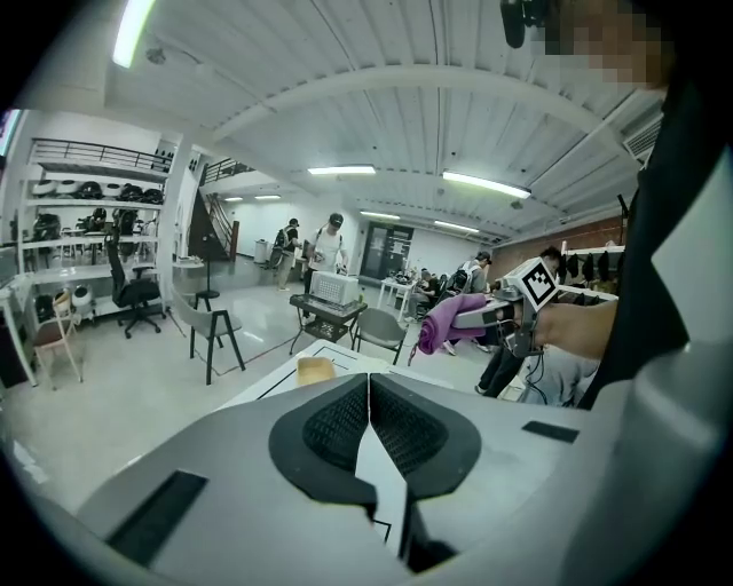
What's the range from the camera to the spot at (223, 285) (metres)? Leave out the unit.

3.26

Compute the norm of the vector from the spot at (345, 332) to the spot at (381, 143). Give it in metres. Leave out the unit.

2.87

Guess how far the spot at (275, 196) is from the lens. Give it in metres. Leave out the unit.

4.95

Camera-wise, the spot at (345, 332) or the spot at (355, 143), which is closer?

spot at (345, 332)

